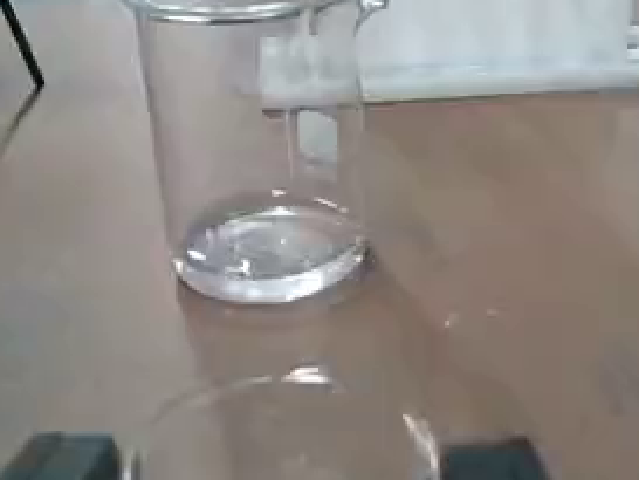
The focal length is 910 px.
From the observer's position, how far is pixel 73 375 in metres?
0.27

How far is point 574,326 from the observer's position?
0.27 meters

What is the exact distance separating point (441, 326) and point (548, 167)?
12.6cm

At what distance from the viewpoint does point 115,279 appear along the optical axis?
12.46 inches

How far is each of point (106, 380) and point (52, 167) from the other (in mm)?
170

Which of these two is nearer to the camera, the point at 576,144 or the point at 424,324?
the point at 424,324

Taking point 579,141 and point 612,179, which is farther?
point 579,141

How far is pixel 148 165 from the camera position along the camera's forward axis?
404mm

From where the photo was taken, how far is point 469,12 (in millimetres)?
461

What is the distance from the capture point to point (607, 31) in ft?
1.53

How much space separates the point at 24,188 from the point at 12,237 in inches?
1.82

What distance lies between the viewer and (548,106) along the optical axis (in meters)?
0.44

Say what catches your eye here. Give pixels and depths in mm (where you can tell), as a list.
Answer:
- beaker (284, 474)
- graduated cylinder (253, 136): 270 mm

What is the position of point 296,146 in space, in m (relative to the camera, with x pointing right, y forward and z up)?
(-0.007, 0.276, 0.029)

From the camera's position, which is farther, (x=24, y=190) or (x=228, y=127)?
(x=24, y=190)

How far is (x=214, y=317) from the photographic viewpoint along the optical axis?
291 mm

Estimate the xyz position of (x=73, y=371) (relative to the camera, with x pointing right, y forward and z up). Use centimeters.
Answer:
(-7.2, 27.0, -3.8)
